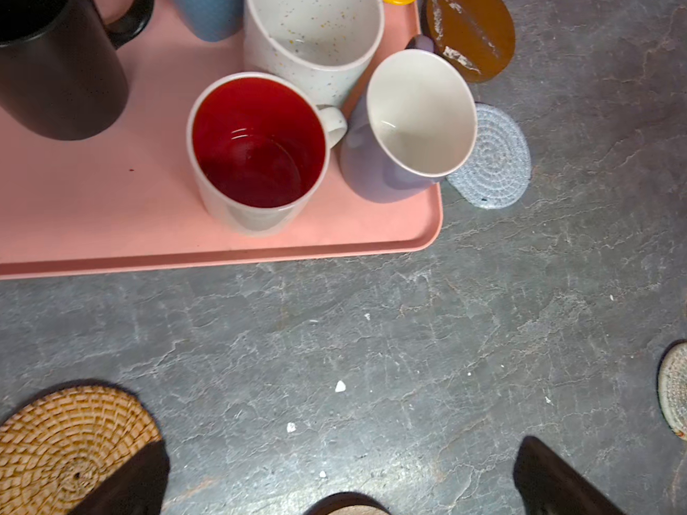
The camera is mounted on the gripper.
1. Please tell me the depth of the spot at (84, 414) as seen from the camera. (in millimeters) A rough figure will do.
236 mm
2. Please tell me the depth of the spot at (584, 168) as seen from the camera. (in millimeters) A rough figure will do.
411 mm
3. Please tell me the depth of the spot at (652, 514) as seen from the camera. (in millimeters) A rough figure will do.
377 mm
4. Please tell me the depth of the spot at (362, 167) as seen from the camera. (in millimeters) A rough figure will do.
272 mm
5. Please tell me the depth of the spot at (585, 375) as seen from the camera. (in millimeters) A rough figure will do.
374 mm
